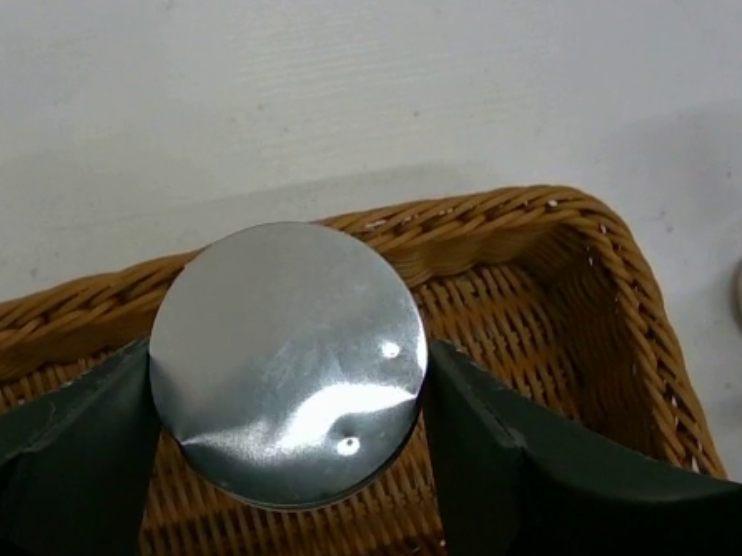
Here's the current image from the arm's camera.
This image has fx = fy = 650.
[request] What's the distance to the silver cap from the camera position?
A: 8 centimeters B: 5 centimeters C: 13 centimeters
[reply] C
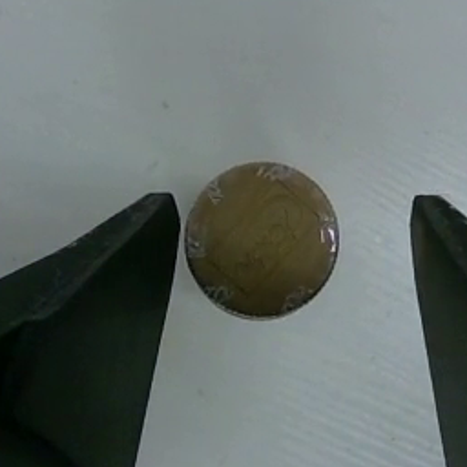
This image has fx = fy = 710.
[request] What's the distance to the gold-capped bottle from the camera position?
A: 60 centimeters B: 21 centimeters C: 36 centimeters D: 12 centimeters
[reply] D
